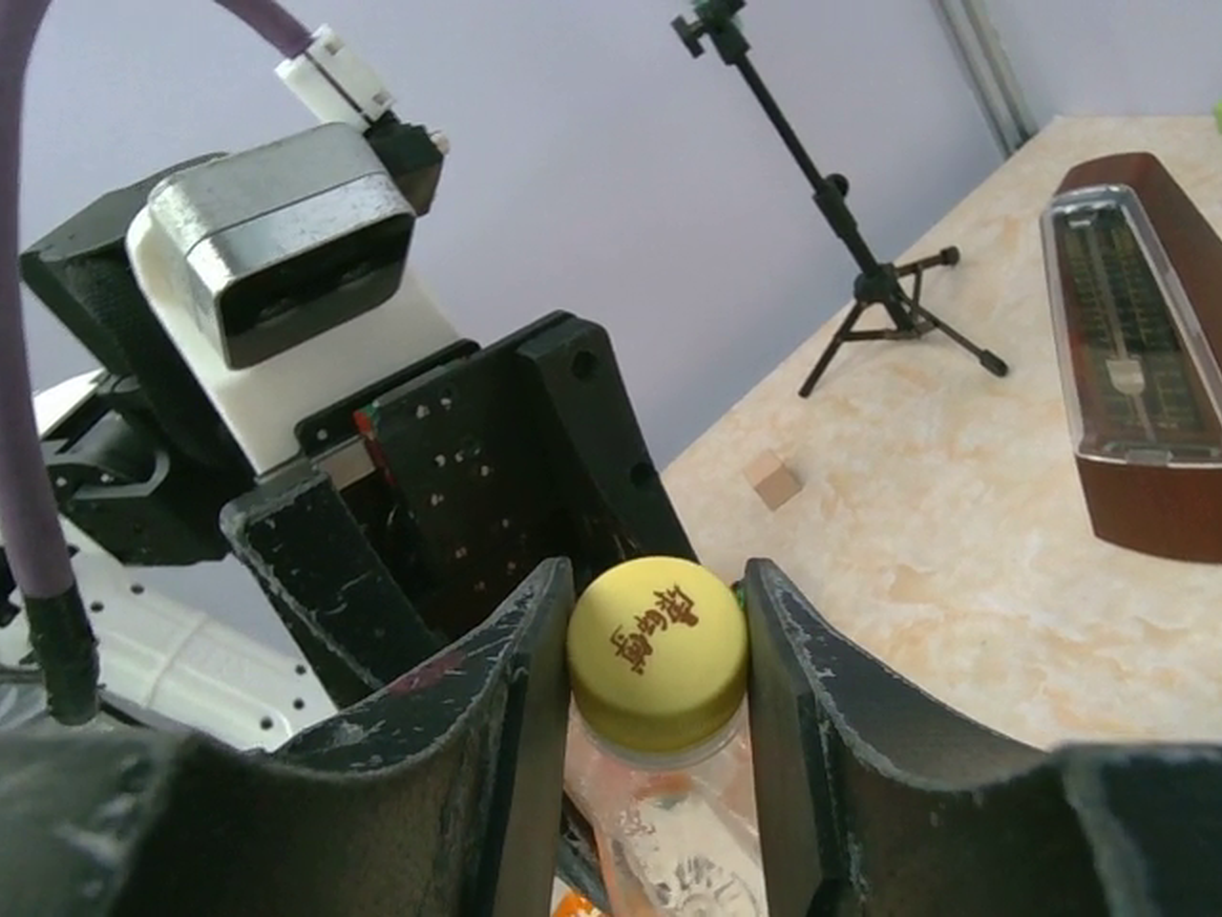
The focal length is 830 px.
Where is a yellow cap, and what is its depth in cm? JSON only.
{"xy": [657, 644], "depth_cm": 12.6}
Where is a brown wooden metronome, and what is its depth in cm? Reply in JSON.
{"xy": [1192, 396], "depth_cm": 36.8}
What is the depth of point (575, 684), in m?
0.125
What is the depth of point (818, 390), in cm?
73.5
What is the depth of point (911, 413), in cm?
63.8
